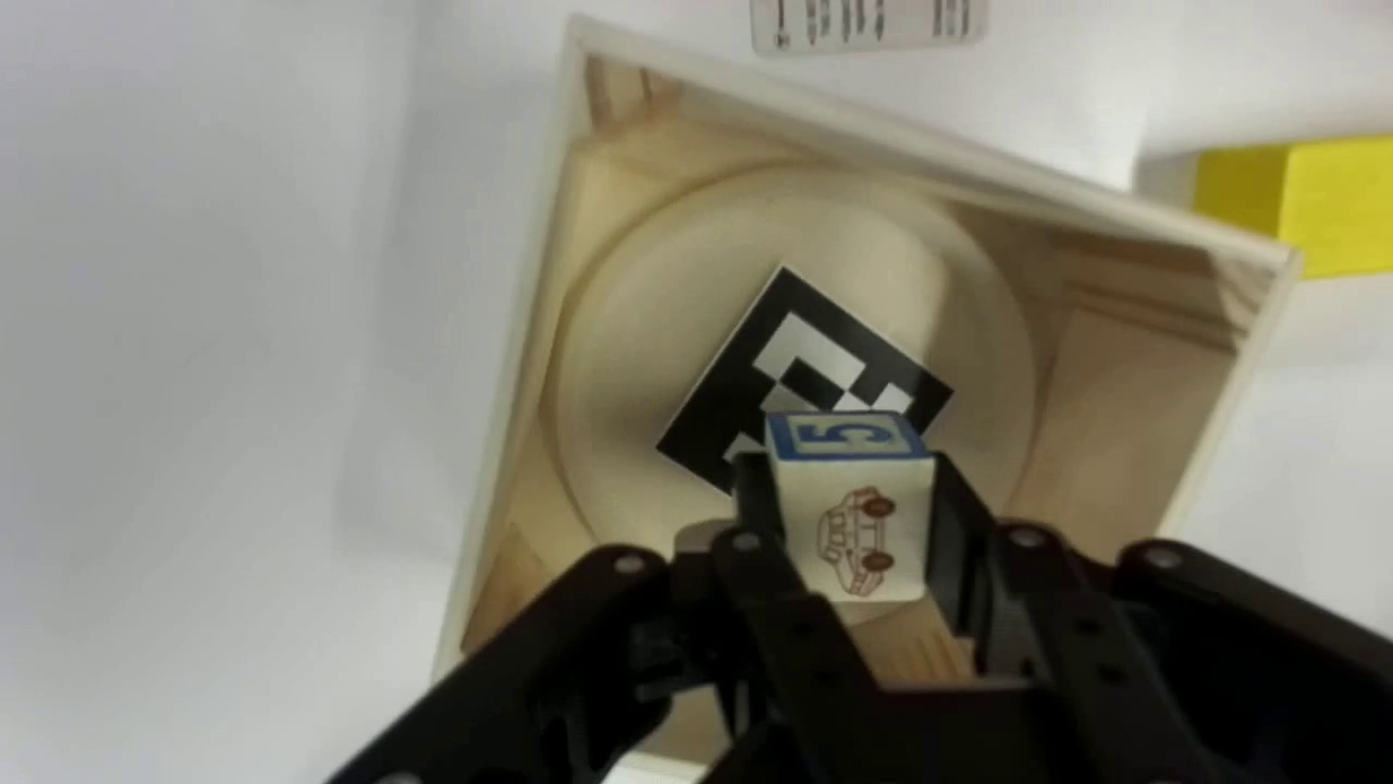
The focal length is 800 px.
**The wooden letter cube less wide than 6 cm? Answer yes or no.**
yes

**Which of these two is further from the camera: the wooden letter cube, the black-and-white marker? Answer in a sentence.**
I think the black-and-white marker.

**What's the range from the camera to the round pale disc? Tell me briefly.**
Looks like 18.3 cm.

